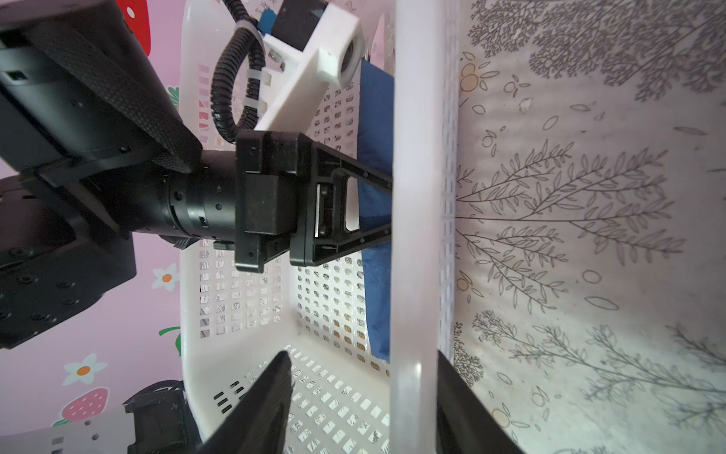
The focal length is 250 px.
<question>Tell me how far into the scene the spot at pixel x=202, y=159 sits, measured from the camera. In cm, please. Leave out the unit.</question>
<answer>15.0</answer>
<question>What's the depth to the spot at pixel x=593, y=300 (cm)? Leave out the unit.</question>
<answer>11.9</answer>
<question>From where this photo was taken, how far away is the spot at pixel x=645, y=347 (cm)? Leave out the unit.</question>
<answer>10.8</answer>
